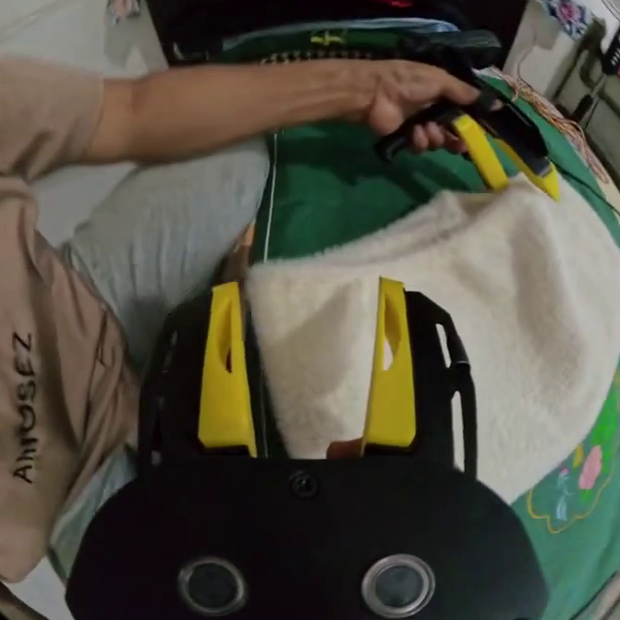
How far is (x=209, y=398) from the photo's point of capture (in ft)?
0.23

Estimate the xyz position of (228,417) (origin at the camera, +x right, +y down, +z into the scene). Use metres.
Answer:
(-0.023, 0.030, 0.068)

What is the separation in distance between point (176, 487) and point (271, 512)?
2.2 cm

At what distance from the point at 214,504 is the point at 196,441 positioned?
0.072 feet

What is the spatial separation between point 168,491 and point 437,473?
0.194 ft

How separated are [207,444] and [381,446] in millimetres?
46

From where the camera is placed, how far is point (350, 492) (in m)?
0.05

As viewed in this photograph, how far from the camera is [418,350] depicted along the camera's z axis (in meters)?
0.09

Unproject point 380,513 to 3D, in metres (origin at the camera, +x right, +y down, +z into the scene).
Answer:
(0.014, 0.042, 0.043)

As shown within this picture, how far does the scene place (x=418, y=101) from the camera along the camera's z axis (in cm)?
18.0

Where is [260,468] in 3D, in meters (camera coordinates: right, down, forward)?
(-0.011, 0.034, 0.050)

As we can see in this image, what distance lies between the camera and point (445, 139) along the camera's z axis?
0.21 metres

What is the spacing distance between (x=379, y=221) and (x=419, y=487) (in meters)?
0.27

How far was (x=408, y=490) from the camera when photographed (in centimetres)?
4.6

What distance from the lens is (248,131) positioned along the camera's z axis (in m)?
0.20

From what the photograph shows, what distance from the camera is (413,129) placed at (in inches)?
8.02

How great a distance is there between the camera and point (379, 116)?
0.630 feet
